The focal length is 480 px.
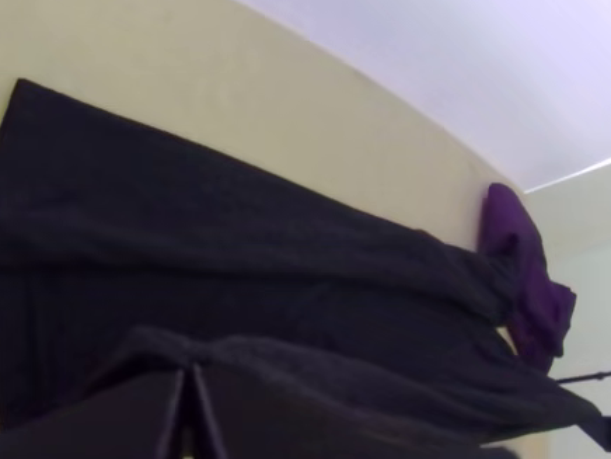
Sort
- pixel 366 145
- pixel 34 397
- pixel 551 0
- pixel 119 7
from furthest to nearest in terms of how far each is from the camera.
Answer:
pixel 551 0, pixel 366 145, pixel 119 7, pixel 34 397

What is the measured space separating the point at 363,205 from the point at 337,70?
0.178m

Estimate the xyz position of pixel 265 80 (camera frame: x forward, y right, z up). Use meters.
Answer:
(0.478, -0.036, 0.152)

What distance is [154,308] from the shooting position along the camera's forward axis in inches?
12.47

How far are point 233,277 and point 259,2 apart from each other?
441mm

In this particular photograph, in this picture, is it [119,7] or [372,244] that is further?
[372,244]

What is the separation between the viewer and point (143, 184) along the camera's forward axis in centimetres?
33.5

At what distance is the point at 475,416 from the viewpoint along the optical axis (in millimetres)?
567

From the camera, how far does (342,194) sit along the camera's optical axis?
0.514m

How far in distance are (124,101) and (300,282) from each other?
212mm

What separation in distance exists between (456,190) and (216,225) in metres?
0.487

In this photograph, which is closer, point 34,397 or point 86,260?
point 34,397

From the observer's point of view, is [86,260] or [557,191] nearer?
[86,260]

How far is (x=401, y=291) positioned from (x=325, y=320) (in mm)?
131

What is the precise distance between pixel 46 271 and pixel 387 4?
1.981 ft

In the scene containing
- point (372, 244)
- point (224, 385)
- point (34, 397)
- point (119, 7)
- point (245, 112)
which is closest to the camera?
point (224, 385)

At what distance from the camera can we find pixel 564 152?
3.635 ft

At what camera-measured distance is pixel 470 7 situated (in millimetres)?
666

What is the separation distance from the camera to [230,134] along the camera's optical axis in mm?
421

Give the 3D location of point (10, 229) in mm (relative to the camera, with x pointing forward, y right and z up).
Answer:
(247, -172, 1)

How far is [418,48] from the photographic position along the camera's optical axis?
753mm

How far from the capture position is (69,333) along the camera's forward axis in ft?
0.878

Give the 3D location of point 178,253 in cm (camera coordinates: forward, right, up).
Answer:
(33.5, -9.0, -1.7)
